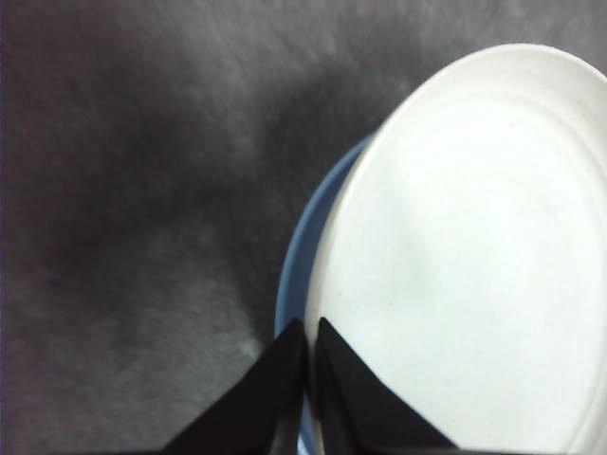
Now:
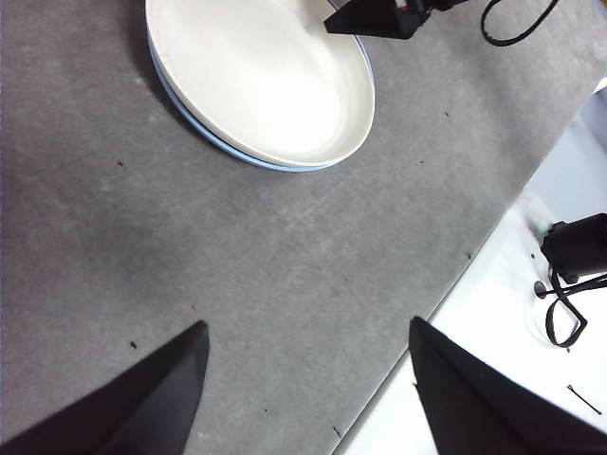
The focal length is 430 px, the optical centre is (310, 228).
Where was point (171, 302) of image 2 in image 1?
out of view
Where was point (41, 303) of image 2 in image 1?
out of view
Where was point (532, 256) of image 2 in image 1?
out of view
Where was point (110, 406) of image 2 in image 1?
on the gripper
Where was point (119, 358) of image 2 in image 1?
out of view
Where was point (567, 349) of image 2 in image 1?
out of view
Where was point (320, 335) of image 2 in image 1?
out of view
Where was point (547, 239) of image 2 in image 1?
out of view
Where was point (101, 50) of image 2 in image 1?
[193, 291]
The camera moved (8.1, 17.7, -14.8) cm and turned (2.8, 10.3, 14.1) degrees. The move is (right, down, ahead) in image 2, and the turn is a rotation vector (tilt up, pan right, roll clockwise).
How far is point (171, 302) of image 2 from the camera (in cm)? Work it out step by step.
Match in image 1: out of view, so can't triangulate
Estimated depth ≈ 28.8 cm
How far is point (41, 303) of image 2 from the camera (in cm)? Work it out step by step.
Match in image 1: out of view, so can't triangulate
Estimated depth ≈ 25.3 cm
